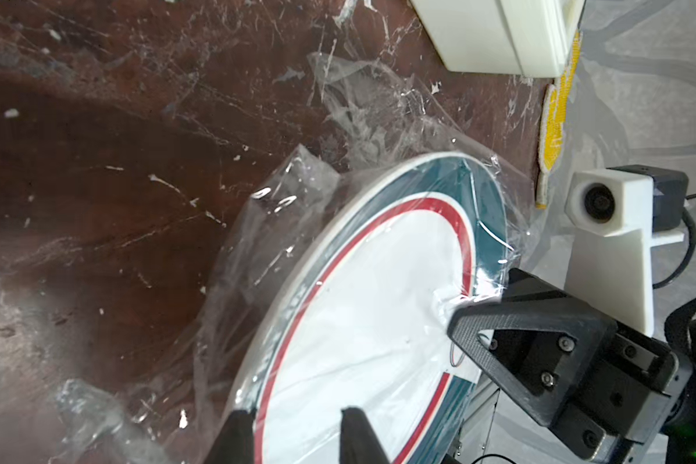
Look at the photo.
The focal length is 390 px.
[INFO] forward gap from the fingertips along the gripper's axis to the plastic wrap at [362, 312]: 0.062 metres
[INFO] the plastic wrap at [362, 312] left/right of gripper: right
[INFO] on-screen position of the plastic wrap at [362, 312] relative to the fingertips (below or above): above
